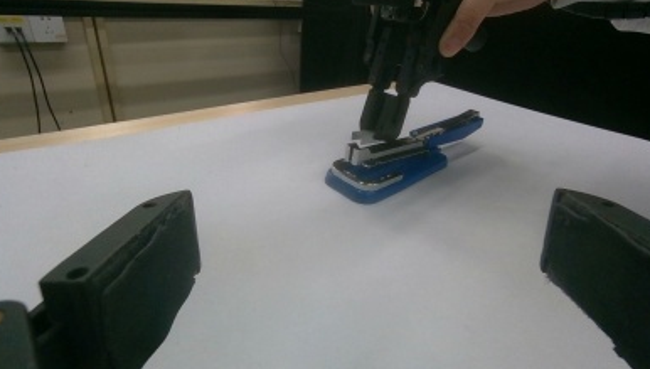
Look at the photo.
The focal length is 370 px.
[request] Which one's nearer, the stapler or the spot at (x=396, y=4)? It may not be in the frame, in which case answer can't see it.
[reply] the spot at (x=396, y=4)
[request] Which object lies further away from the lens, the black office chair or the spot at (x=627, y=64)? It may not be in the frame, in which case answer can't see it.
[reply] can't see it
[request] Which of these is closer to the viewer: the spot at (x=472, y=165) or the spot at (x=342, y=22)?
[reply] the spot at (x=472, y=165)
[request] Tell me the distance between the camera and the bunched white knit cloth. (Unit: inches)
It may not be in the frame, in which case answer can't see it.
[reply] can't see it
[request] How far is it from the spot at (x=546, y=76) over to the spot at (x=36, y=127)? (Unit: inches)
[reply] roughly 55 inches
